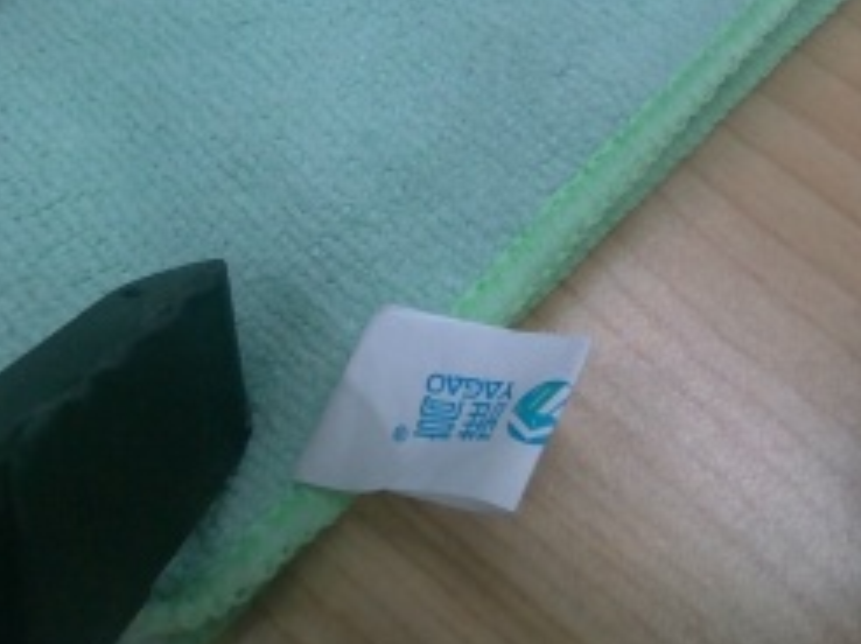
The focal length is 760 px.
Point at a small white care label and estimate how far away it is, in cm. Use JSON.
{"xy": [446, 407], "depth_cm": 8.4}
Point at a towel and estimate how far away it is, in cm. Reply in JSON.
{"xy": [337, 57], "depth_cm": 10.4}
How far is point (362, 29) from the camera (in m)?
0.106
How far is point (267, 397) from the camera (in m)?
0.087
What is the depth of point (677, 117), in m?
0.110
